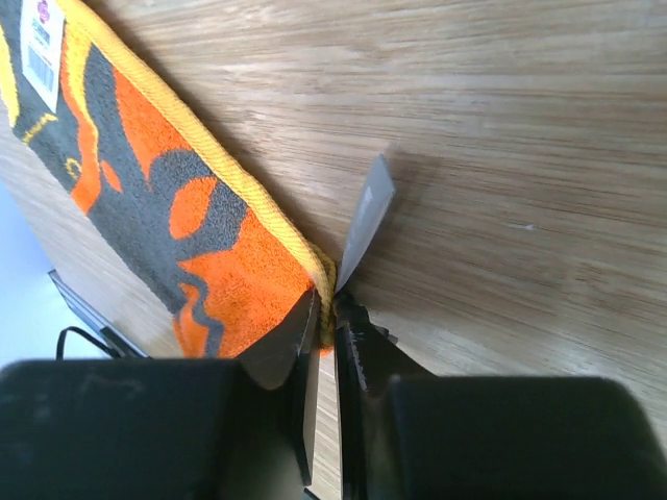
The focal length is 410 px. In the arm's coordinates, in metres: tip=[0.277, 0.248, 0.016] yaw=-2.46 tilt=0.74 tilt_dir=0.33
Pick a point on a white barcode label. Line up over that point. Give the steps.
White barcode label: at (43, 20)
Going straight down, the gripper lands at: (337, 291)
Offset right in the picture ≈ -0.163 m
Offset up in the picture ≈ 0.077 m
Picture right, in the arm's axes = (cos(yaw), sin(yaw)) = (cos(-2.46), sin(-2.46)) = (-0.777, -0.630)
Picture up, in the arm's axes = (-sin(yaw), cos(yaw)) = (0.630, -0.777)
Move = offset right · picture right + offset up · picture up = -0.163 · (-0.777, -0.630) + 0.077 · (0.630, -0.777) = (0.175, 0.043) m
New position = tip + move = (0.277, 0.248) + (0.175, 0.043) = (0.452, 0.291) m
Length of the move = √(0.175² + 0.043²) = 0.180 m
Already lined up (within 0.02 m)? 0.180 ≥ 0.02, so no
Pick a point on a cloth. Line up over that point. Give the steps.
Cloth: at (191, 223)
Going straight down, the gripper lands at: (337, 291)
Offset right in the picture ≈ -0.073 m
Offset up in the picture ≈ 0.005 m
Picture right, in the arm's axes = (cos(yaw), sin(yaw)) = (cos(-2.46), sin(-2.46)) = (-0.777, -0.630)
Picture up, in the arm's axes = (-sin(yaw), cos(yaw)) = (0.630, -0.777)
Move = offset right · picture right + offset up · picture up = -0.073 · (-0.777, -0.630) + 0.005 · (0.630, -0.777) = (0.060, 0.042) m
New position = tip + move = (0.277, 0.248) + (0.060, 0.042) = (0.337, 0.290) m
Length of the move = √(0.060² + 0.042²) = 0.073 m
Already lined up (within 0.02 m)? 0.073 ≥ 0.02, so no
